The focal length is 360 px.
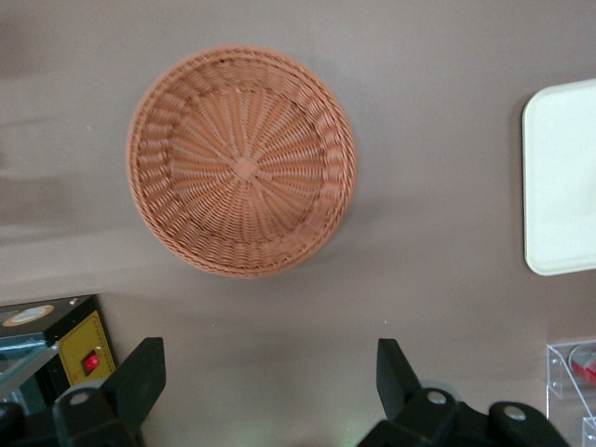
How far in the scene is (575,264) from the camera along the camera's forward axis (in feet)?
1.751

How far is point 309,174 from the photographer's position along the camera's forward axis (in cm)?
50.2

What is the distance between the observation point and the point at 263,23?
467 mm

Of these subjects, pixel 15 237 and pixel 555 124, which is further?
pixel 15 237

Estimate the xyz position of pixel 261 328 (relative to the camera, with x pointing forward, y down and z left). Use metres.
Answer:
(0.577, 0.160, 0.063)

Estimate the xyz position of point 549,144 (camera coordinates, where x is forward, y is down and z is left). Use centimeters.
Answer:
(49.5, -11.5, -34.4)

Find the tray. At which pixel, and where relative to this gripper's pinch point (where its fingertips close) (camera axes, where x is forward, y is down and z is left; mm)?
[564, 177], offset (342, -124, -384)

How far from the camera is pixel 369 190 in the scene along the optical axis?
518 millimetres

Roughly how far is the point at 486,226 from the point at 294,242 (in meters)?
0.283

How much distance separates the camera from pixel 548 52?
1.536 feet

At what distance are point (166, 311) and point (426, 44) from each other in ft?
1.777

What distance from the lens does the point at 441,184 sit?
514mm

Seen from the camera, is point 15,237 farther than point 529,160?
Yes

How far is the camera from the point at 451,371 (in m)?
0.589

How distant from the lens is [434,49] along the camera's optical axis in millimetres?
471

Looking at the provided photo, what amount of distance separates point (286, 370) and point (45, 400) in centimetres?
33.2

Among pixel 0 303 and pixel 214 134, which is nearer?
pixel 214 134

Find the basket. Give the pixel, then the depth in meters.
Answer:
[241,164], 0.502 meters

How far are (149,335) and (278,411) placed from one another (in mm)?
252
